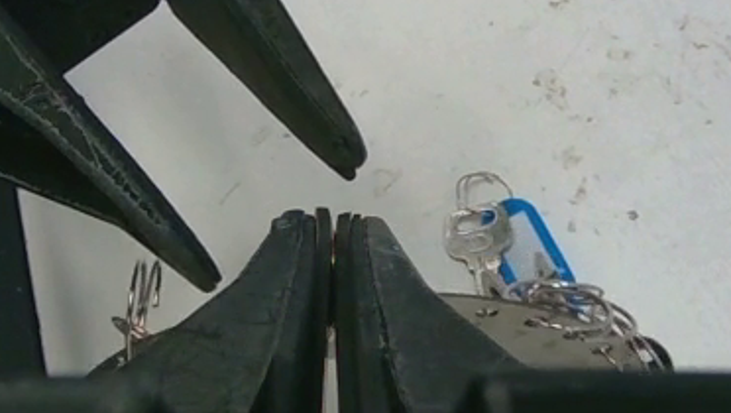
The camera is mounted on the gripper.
### Give me the range from the camera to the spot at [183, 380]. [mm] Tell me briefly.
It's about 79 mm away.

### Figure out whether the spot at [85, 351] or the spot at [134, 118] is nearer the camera. Tell me briefly.
That's the spot at [85, 351].

### How far from the camera would you say the spot at [97, 284] is? [mm] Tell me briefly.
That's 339 mm.

### Compute the depth of the spot at [91, 148] in camera coordinates. [mm] Tell me briefly.
It's roughly 147 mm from the lens.

### What's the distance from my viewpoint to the spot at [663, 85]? [mm] Tell me briefly.
Estimated at 341 mm.

### The spot at [460, 235] — depth? [mm] Tell me briefly.
321 mm, roughly.

